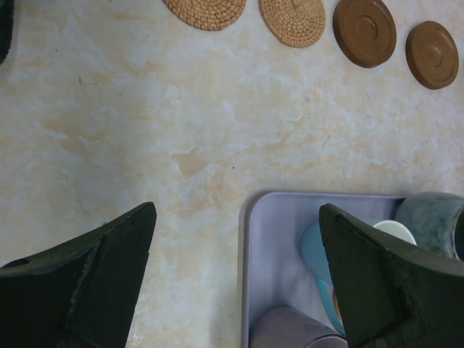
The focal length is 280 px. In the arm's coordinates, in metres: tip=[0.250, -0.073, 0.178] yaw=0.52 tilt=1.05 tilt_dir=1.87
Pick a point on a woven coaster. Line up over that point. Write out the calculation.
Woven coaster: at (295, 21)
Spot straight below the gripper: (187, 212)
Error right in the picture ≈ 0.134 m
Error up in the picture ≈ 0.247 m
Picture right, in the arm's axes = (cos(yaw), sin(yaw)) = (cos(0.52), sin(0.52)) = (0.868, 0.497)
Picture up, in the arm's axes = (-sin(yaw), cos(yaw)) = (-0.497, 0.868)
Move = error right · picture right + error up · picture up = 0.134 · (0.868, 0.497) + 0.247 · (-0.497, 0.868) = (-0.006, 0.281) m
Target = tip + move = (0.250, -0.073) + (-0.006, 0.281) = (0.244, 0.208) m
Distance to move = √((-0.006)² + 0.281²) = 0.281 m
Lined up to begin with (within 0.02 m)? 0.281 ≥ 0.02, so no
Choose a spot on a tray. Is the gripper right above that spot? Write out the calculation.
Tray: at (278, 278)
Spot straight below the gripper: (187, 212)
Error right in the picture ≈ 0.110 m
Error up in the picture ≈ -0.078 m
Picture right, in the arm's axes = (cos(yaw), sin(yaw)) = (cos(0.52), sin(0.52)) = (0.868, 0.497)
Picture up, in the arm's axes = (-sin(yaw), cos(yaw)) = (-0.497, 0.868)
Move = error right · picture right + error up · picture up = 0.110 · (0.868, 0.497) + (-0.078) · (-0.497, 0.868) = (0.134, -0.013) m
Target = tip + move = (0.250, -0.073) + (0.134, -0.013) = (0.384, -0.086) m
Distance to move = √(0.134² + (-0.013)²) = 0.135 m
Lined up (within 0.02 m)? 0.135 ≥ 0.02, so no
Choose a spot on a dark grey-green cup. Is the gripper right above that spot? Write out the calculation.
Dark grey-green cup: at (432, 215)
Spot straight below the gripper: (187, 212)
Error right in the picture ≈ 0.282 m
Error up in the picture ≈ -0.006 m
Picture right, in the arm's axes = (cos(yaw), sin(yaw)) = (cos(0.52), sin(0.52)) = (0.868, 0.497)
Picture up, in the arm's axes = (-sin(yaw), cos(yaw)) = (-0.497, 0.868)
Move = error right · picture right + error up · picture up = 0.282 · (0.868, 0.497) + (-0.006) · (-0.497, 0.868) = (0.248, 0.135) m
Target = tip + move = (0.250, -0.073) + (0.248, 0.135) = (0.498, 0.062) m
Distance to move = √(0.248² + 0.135²) = 0.282 m
Lined up (within 0.02 m)? 0.282 ≥ 0.02, so no
